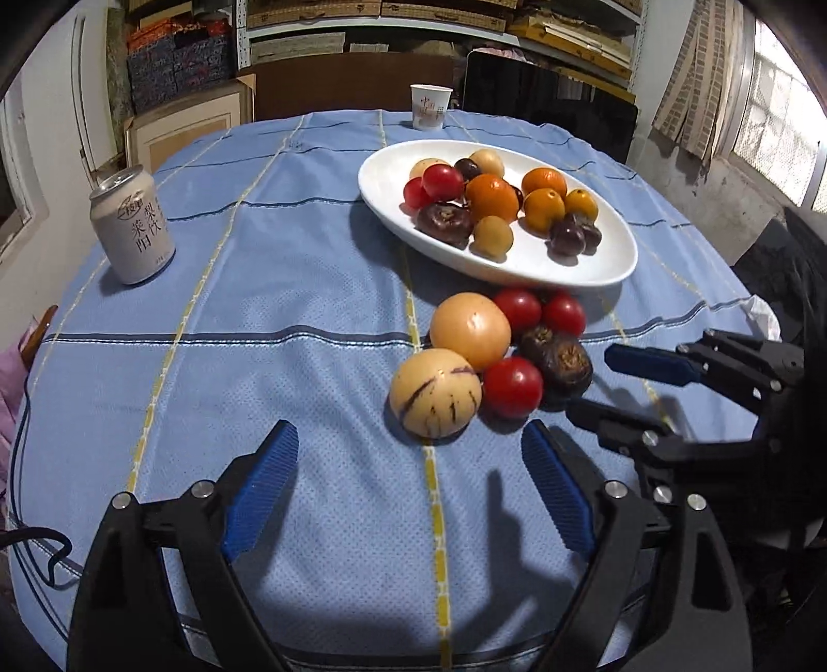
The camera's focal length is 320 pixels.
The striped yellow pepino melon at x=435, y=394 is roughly 1.5 inches across.
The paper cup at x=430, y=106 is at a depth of 16.9 inches.
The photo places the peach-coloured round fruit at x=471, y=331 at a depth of 6.1 inches.
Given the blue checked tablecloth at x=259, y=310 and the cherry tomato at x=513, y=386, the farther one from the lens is the blue checked tablecloth.
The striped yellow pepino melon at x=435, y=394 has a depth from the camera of 5.0 inches.
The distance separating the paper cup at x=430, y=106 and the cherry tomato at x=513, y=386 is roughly 20.0 inches.
